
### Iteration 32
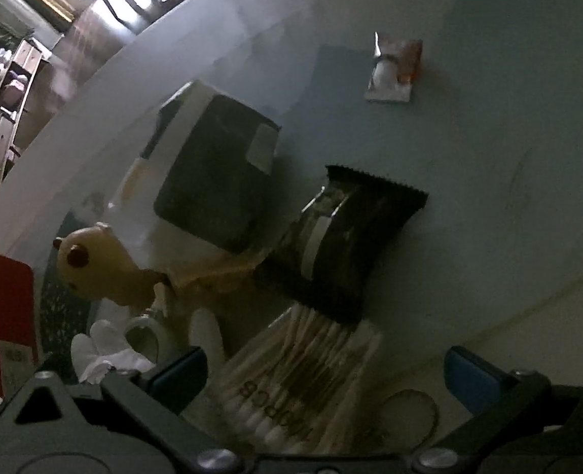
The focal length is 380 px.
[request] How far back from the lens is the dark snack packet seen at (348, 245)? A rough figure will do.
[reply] Roughly 6 inches

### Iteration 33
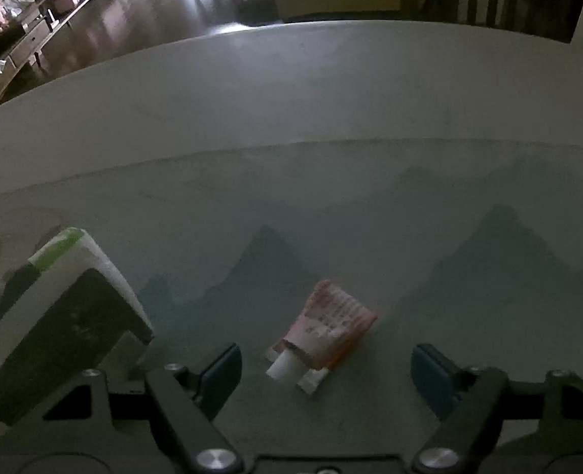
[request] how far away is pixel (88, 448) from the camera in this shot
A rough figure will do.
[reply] Roughly 2 inches
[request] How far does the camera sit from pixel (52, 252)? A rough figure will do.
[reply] Roughly 6 inches
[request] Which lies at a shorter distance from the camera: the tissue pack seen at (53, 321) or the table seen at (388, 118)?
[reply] The tissue pack
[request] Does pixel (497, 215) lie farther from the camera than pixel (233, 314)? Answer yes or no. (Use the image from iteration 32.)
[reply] No
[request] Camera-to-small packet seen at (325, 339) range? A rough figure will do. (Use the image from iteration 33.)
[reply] Roughly 6 inches
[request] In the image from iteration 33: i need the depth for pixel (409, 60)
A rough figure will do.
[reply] Roughly 11 inches
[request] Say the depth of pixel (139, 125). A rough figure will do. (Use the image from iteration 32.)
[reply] Roughly 13 inches
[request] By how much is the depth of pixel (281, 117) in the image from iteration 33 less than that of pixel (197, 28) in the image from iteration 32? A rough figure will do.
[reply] 4 inches
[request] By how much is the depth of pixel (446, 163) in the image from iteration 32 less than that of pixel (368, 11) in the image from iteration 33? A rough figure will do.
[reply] 50 inches
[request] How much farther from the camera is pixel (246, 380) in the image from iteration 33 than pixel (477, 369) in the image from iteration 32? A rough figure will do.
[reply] 3 inches
